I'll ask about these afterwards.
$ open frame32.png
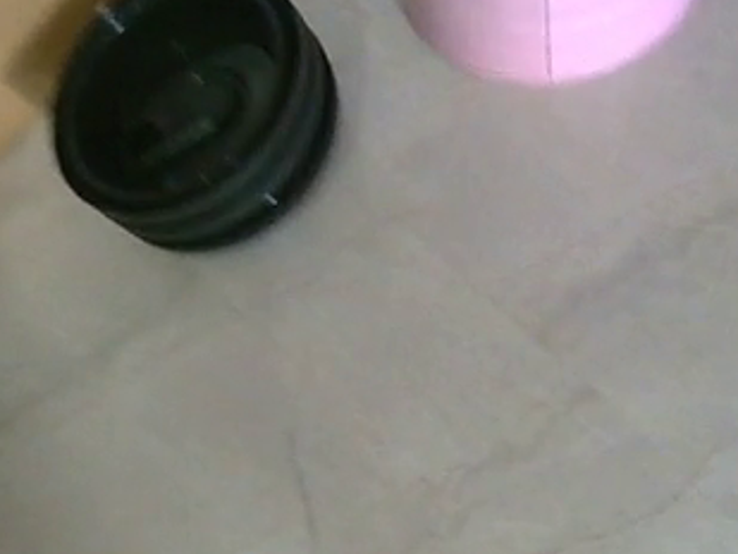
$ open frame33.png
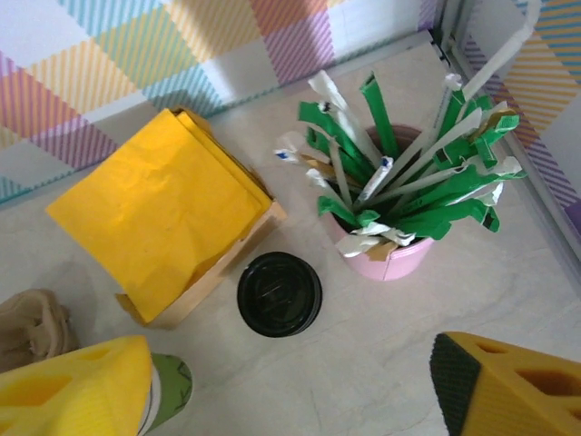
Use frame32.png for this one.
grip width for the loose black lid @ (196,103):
8.4 centimetres
